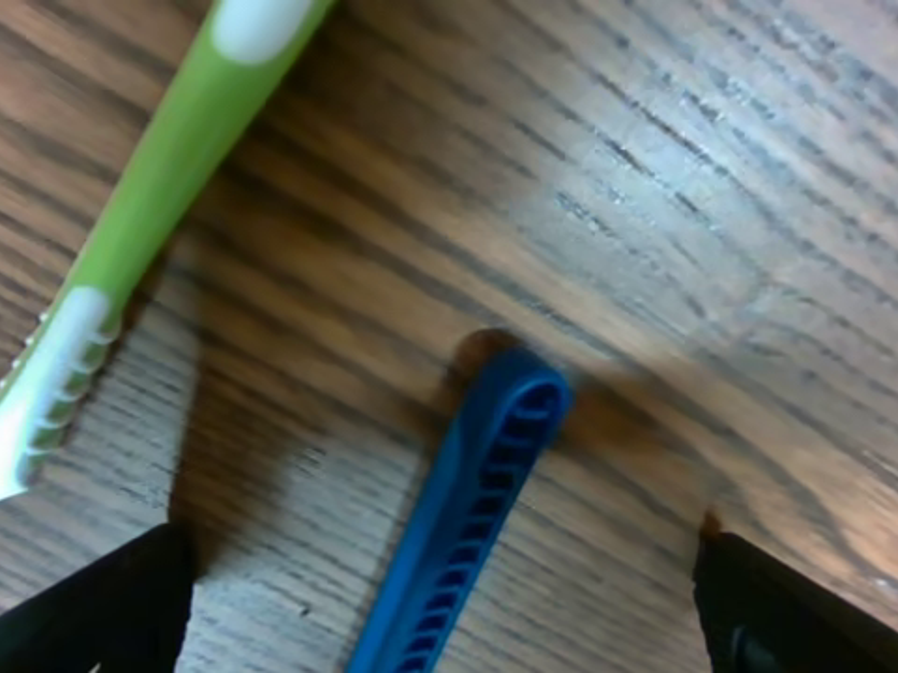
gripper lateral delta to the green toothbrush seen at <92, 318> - 4.5 cm to the left
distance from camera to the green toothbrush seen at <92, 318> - 7.8 cm
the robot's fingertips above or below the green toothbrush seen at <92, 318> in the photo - Below
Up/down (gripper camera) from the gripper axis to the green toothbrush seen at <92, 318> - Up
